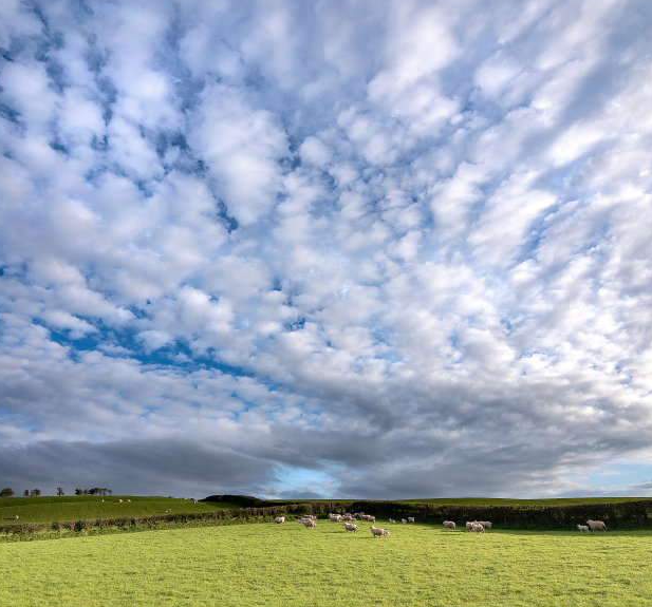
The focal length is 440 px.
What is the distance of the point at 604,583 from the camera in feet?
51.1

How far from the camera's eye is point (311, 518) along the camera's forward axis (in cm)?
4071

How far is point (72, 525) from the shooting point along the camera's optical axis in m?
46.8

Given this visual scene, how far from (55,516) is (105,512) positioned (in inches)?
253

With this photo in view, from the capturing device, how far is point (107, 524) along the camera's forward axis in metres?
46.1

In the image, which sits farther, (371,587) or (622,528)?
(622,528)

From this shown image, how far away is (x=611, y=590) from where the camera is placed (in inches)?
575

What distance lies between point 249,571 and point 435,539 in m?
14.9

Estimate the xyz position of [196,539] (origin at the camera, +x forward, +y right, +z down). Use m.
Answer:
(33.59, -9.90, 18.18)

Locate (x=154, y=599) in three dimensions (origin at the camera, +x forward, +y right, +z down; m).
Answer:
(16.78, -6.52, 11.33)

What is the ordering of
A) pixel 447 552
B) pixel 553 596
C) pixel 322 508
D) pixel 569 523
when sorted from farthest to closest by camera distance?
pixel 322 508, pixel 569 523, pixel 447 552, pixel 553 596

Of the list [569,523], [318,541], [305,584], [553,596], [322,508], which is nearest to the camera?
[553,596]

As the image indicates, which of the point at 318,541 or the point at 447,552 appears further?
the point at 318,541

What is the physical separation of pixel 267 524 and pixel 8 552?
2166 cm

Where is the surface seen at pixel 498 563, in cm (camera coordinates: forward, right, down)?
(2001, 785, 1192)

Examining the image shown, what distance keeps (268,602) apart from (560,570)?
11.8 meters

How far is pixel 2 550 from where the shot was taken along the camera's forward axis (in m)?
32.7

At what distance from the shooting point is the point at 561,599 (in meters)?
14.2

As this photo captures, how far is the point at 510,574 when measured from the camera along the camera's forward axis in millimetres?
17607

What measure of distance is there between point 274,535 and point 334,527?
737 centimetres

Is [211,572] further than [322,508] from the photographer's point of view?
No

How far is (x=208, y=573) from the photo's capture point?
2056 cm

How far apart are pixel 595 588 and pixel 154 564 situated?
20.6m
